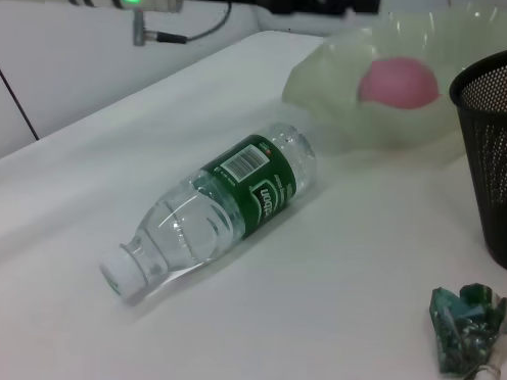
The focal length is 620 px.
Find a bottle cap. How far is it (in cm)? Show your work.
Pixel: (122, 271)
Edge pixels: (109, 252), (136, 293)
Apparent size = sqrt((136 - 109)^2 + (293 - 252)^2) = 49 px
Real size ≈ 3.4 cm
Distance from the camera = focal length * real size / apparent size = 620 * 3.4 / 49 = 43.0 cm
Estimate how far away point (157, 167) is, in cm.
64.2
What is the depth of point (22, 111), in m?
0.874
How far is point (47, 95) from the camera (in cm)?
88.4
